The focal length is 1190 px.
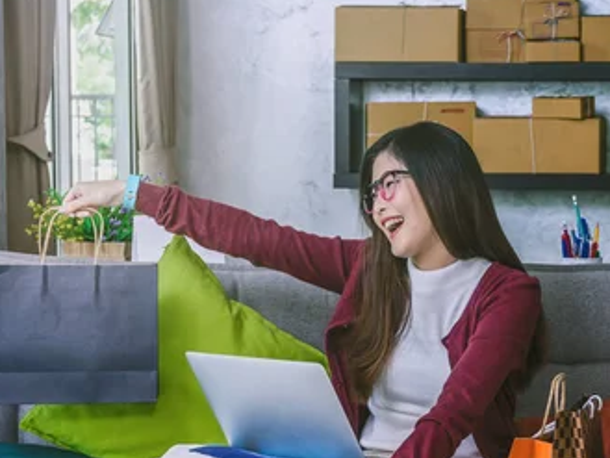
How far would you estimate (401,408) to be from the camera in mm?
1993

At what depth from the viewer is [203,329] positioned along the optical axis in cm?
212

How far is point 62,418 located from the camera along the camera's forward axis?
6.84 ft

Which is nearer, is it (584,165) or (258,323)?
(258,323)

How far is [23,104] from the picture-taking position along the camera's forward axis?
140 inches

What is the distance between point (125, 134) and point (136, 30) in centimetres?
41

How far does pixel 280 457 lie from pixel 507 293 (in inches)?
17.7

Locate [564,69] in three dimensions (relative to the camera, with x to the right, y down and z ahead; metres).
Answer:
(0.93, -0.57, 4.24)

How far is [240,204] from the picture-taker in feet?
16.0

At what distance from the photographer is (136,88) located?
467cm

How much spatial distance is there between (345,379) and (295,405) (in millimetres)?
320

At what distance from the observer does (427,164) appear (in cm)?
199

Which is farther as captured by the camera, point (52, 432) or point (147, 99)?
point (147, 99)

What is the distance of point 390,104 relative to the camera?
4.33m

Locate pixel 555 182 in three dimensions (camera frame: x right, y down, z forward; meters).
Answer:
(0.89, -0.17, 4.18)

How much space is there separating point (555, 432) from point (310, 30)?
133 inches

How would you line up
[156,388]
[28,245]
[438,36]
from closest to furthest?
[156,388]
[28,245]
[438,36]

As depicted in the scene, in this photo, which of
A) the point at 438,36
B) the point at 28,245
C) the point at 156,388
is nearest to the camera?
the point at 156,388

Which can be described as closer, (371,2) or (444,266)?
(444,266)

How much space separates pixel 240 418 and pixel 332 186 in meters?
2.93

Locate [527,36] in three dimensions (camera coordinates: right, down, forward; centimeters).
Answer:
(81, -70, 431)

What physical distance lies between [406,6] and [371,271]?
250 centimetres

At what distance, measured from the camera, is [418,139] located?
2.01 meters
